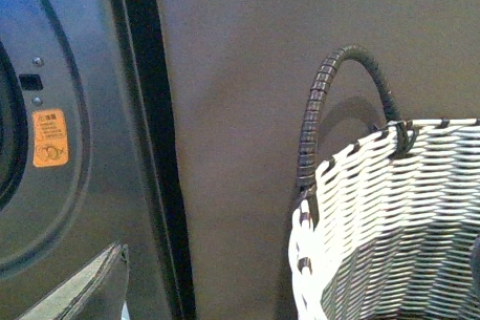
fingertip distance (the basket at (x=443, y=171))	33.5 centimeters
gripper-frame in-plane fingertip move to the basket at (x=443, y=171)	16.8 centimeters to the right, then 13.9 centimeters down
